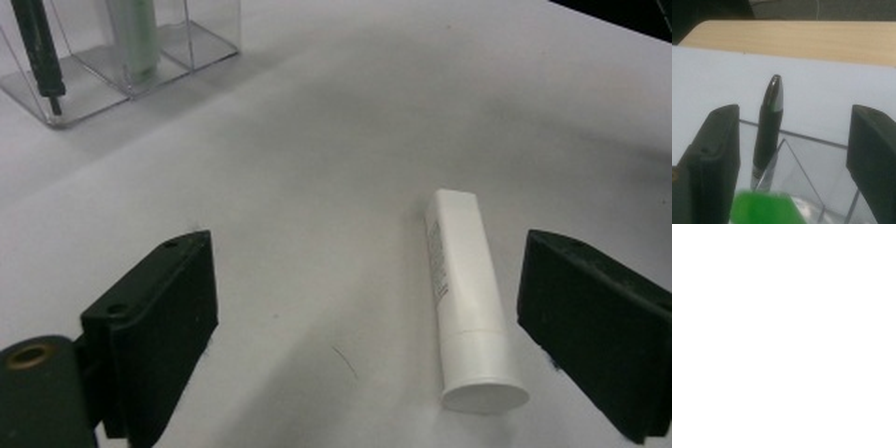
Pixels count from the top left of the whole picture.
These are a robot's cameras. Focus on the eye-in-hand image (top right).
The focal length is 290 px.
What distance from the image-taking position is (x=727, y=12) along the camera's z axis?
1345 millimetres

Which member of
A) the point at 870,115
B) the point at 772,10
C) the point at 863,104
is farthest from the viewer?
the point at 772,10

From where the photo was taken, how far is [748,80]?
35.3 centimetres

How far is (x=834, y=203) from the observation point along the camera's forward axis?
0.730 feet

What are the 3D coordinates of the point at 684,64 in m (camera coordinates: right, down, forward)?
(-0.150, -0.072, 0.425)

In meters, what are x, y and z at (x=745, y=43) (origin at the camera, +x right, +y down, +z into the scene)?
(-0.061, -0.109, 0.450)

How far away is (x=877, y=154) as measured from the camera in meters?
0.08

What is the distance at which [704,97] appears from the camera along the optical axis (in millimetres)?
360

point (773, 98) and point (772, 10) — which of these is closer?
point (773, 98)

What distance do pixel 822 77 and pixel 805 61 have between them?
0.04 meters

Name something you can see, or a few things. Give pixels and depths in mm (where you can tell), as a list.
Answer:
- green-capped tube (773, 223)
- dark pen (766, 127): 137 mm
- clear organizer (806, 213)

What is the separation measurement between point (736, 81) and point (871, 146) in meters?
0.29

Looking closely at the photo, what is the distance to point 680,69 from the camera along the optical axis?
16.54 inches

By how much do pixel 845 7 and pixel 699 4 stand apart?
80.9cm

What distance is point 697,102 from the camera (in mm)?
357

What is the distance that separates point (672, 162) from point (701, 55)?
18.5 cm

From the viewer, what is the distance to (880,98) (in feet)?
0.90

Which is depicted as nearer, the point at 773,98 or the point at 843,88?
the point at 773,98
